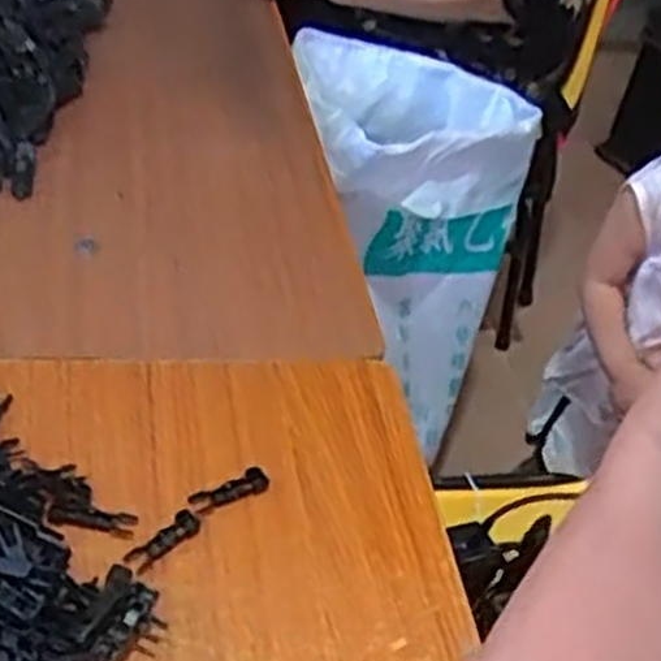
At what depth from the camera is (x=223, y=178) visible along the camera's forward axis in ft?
3.16

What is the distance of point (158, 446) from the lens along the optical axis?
649mm

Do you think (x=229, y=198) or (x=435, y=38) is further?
(x=435, y=38)

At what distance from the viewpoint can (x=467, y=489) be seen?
93.2 cm

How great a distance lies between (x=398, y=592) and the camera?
0.60m

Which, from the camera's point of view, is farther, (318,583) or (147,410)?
(147,410)

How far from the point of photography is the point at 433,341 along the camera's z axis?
51.50 inches

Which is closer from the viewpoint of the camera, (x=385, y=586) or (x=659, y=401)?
(x=659, y=401)

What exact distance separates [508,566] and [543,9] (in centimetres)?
80.1

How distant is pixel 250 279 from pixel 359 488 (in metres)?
0.27

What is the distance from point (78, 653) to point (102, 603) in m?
0.04

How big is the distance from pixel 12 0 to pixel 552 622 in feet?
2.97

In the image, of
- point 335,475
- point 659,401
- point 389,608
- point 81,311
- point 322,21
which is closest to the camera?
point 659,401

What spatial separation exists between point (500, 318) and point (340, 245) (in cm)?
88.6

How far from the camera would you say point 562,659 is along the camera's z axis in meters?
0.37

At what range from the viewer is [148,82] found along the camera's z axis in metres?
1.07

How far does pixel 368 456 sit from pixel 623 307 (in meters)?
0.52

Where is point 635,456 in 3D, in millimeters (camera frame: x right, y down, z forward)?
(115, 49, 386)

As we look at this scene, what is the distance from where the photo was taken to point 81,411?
660 mm

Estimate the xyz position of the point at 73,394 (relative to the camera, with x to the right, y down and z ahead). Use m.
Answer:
(-0.178, 0.045, 0.674)

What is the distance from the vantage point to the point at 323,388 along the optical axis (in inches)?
28.39

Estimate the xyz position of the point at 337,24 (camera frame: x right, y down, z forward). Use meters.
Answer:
(0.004, -0.380, 1.345)

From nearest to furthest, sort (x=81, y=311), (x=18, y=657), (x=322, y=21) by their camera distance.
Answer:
(x=18, y=657) → (x=81, y=311) → (x=322, y=21)
